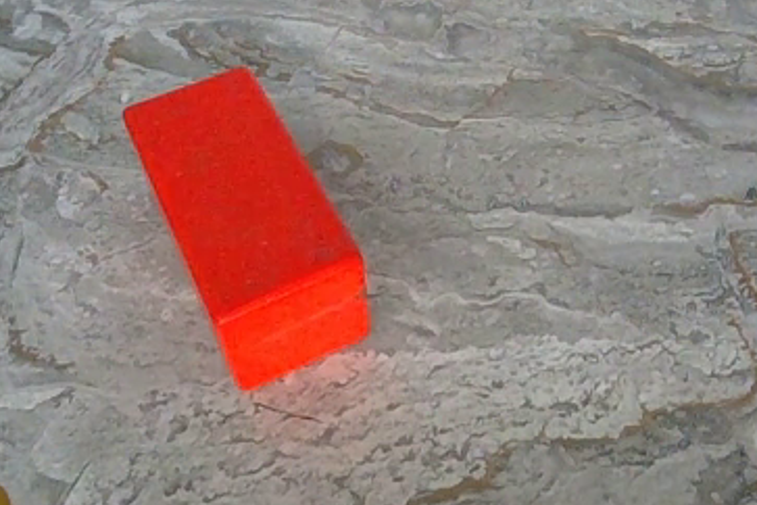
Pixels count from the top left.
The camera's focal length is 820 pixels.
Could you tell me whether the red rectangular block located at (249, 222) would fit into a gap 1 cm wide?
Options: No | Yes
No
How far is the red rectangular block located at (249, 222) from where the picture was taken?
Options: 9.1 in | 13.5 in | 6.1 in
6.1 in
